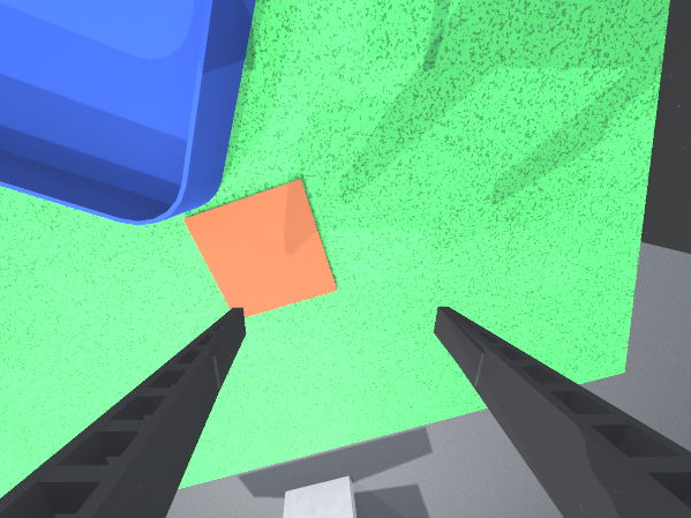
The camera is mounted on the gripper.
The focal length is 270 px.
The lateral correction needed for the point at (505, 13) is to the right.
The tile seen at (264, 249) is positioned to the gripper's left.
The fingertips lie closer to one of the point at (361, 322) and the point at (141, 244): the point at (361, 322).
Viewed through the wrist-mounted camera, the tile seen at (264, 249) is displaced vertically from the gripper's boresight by 1.5 centimeters up.
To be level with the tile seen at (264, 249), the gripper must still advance 6.9 centimeters.
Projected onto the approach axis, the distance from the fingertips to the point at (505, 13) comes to 6.6 centimeters.
